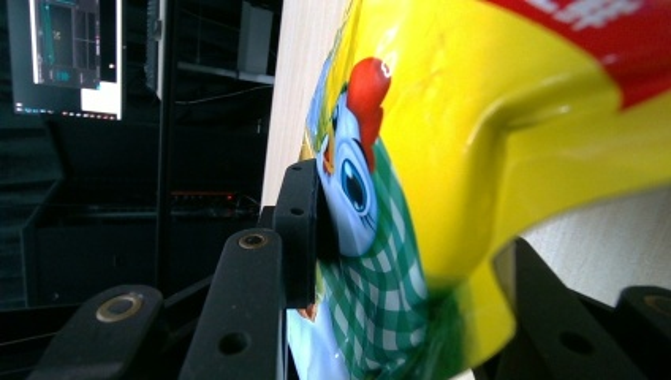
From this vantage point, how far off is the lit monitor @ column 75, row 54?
131.2 centimeters
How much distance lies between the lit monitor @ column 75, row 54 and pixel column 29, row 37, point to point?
13.8 centimeters
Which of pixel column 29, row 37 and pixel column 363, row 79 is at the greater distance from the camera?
Pixel column 29, row 37
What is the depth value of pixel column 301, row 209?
8.5 centimeters
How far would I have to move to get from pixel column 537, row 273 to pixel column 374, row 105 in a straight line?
4.6 centimeters
